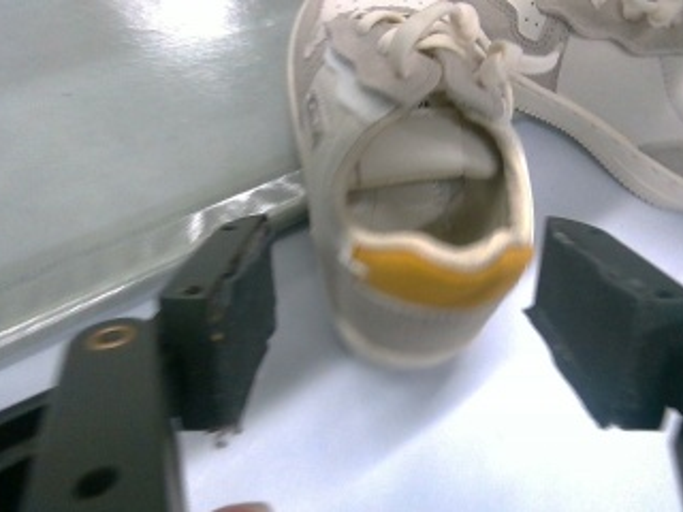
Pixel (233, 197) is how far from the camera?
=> About 19.2 cm.
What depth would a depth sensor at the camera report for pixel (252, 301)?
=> 9.2 cm or so.
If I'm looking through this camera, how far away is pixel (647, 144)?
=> Approximately 17.9 cm.
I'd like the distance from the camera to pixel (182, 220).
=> Approximately 18.7 cm.
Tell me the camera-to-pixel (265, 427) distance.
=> The depth is 15.7 cm.
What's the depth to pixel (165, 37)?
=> Pixel (165, 37) sits about 23.0 cm away.
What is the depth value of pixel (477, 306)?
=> Its depth is about 11.7 cm.
